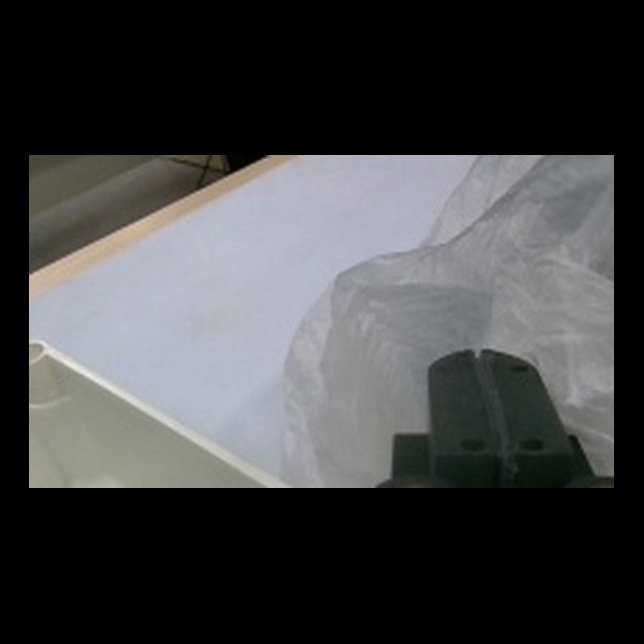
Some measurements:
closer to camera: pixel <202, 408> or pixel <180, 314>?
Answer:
The nearer one is pixel <202, 408>.
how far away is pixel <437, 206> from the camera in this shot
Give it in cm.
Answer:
About 54.5cm from the camera.
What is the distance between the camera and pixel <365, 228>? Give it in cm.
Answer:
Roughly 52.4cm.
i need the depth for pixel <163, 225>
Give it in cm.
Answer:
Pixel <163, 225> sits about 58.2cm away.
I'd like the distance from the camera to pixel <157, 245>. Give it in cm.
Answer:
Looks like 54.0cm.
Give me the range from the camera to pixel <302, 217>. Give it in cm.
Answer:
Depth: 55.3cm.
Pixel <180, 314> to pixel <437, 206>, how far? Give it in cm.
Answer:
Approximately 24.6cm.
